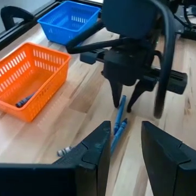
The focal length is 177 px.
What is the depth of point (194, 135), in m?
0.32
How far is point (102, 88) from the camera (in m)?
0.38
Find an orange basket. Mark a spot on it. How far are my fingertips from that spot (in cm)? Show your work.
Where the fingertips would meet: at (128, 130), depth ≈ 11.0 cm
Orange basket: at (18, 82), depth ≈ 36.5 cm
Forward = object depth − fingertip depth = 36.5 − 11.0 = 25.5 cm
Right of the fingertips ≈ -20.5 cm
Down from the fingertips ≈ -5.6 cm
Total distance = √(forward² + right² + down²) = √(25.5² + (-20.5)² + (-5.6)²) = 33.2 cm
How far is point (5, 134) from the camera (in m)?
0.29
